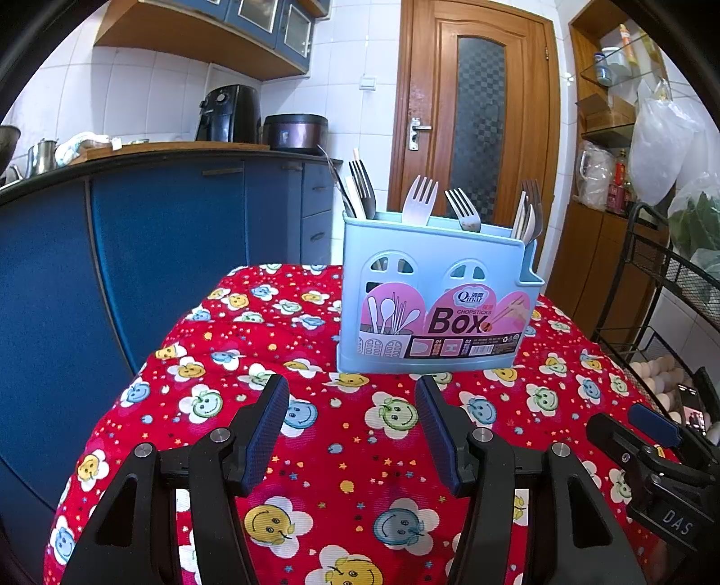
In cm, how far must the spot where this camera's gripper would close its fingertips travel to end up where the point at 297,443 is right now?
8.0

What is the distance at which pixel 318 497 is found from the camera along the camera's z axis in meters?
0.14

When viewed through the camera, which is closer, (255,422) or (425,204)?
(255,422)

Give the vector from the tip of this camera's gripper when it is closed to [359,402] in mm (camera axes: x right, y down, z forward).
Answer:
(4, 36, 70)

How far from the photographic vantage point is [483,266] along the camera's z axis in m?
0.20

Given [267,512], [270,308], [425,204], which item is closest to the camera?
[267,512]

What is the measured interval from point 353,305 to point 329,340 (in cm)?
9.3

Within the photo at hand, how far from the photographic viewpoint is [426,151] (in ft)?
3.89

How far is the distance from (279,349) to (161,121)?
1.11 metres

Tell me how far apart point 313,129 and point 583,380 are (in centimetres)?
126.5

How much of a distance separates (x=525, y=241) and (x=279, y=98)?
1.61m

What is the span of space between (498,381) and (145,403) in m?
0.31

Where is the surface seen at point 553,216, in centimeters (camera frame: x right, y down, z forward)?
(103.8, -47.8, 111.8)

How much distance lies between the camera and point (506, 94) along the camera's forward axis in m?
0.92

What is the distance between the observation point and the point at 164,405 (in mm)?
177

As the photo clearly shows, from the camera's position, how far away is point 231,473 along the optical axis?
61 millimetres

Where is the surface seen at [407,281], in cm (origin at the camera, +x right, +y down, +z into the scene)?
(3.9, -2.0, 20.3)

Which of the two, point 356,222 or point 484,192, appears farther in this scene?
point 484,192

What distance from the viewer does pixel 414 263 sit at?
0.646 feet

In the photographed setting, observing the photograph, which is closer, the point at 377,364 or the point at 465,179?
the point at 377,364

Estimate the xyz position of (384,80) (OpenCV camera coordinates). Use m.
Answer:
(0.150, -1.159, 1.055)

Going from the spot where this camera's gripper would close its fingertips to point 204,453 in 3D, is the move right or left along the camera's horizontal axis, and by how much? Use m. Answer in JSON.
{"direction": "left", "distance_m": 0.043}

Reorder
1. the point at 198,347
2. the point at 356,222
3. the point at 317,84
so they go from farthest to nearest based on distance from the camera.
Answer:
1. the point at 317,84
2. the point at 198,347
3. the point at 356,222

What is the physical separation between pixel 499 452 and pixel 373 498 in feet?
0.36

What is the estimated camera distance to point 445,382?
0.22 meters

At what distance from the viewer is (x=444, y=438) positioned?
0.08 metres

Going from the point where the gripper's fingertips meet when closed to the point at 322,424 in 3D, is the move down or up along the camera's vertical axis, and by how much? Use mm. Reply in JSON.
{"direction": "down", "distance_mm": 47}
